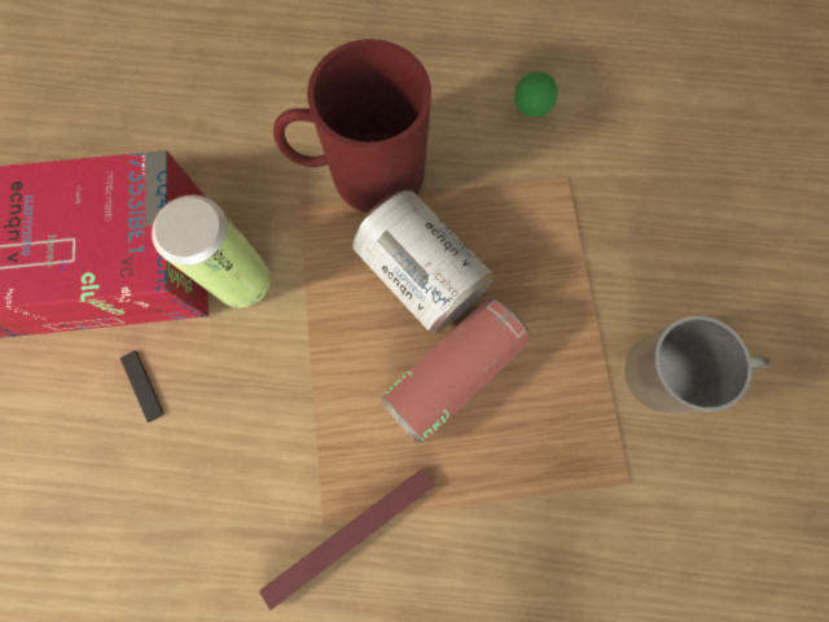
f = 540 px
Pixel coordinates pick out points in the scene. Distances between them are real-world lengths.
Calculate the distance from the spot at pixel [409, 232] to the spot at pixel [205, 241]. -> 15.8 cm.
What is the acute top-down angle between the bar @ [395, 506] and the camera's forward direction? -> 52°.
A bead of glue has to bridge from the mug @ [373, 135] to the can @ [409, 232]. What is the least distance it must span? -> 0.7 cm.
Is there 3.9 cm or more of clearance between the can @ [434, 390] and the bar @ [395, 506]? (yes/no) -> No.
